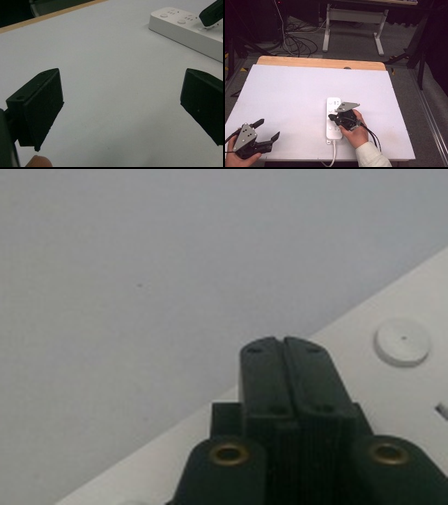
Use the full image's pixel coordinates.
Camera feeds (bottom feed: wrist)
The round button at (x=401, y=342) lies at roughly 12.5 centimetres from the camera.
In this image, the depth of point (x=188, y=397) is roughly 15.7 centimetres.
The estimated depth of point (x=361, y=191) from the camera is 20.5 centimetres.
Relative to the camera, point (x=60, y=351) is deeper than point (x=405, y=420) by 5.5 centimetres.
In the real scene, the round button at (x=401, y=342) and point (x=60, y=351) are separated by 11.4 centimetres, point to point.
The straight-line distance between point (x=77, y=454) and point (x=188, y=397) is 3.9 centimetres.
